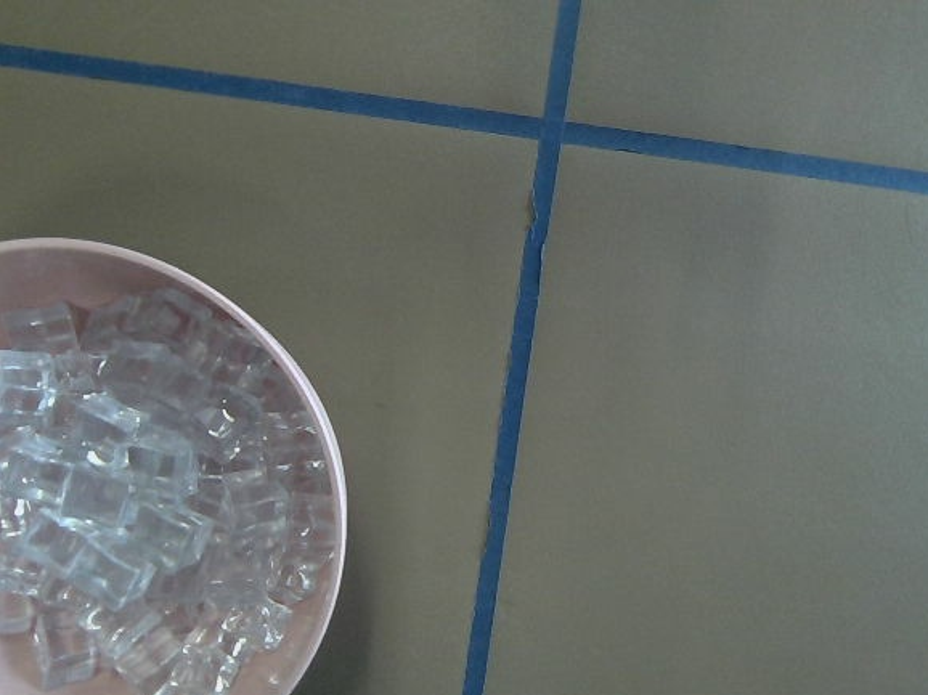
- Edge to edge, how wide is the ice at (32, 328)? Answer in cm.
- around 1.7 centimetres
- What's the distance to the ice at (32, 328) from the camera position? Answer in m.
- around 0.304 metres
